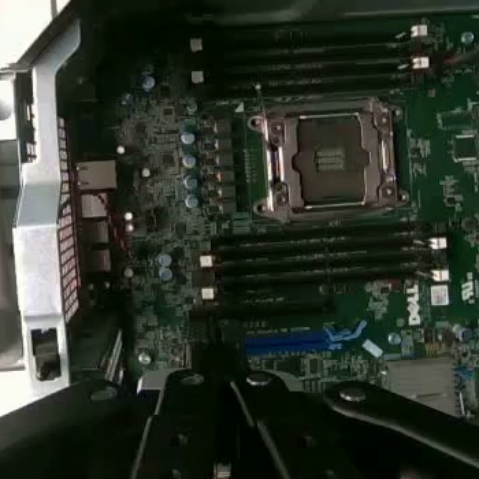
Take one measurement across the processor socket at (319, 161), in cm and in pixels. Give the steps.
True size ≈ 8.3 cm
Opposite edges: (266, 166), (393, 155)
Apparent size = √((393 − 266)² + (166 − 155)²) = 127 px
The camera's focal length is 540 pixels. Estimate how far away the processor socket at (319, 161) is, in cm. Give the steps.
Depth = focal length × true size ÷ apparent size = 540 × 8.3 ÷ 127 = 35.3 cm
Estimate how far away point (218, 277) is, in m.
0.345
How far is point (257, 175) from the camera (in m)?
0.352
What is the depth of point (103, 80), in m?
0.352
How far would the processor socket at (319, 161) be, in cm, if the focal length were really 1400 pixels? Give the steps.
Depth = focal length × true size ÷ apparent size = 1400 × 8.3 ÷ 127 = 91.5 cm
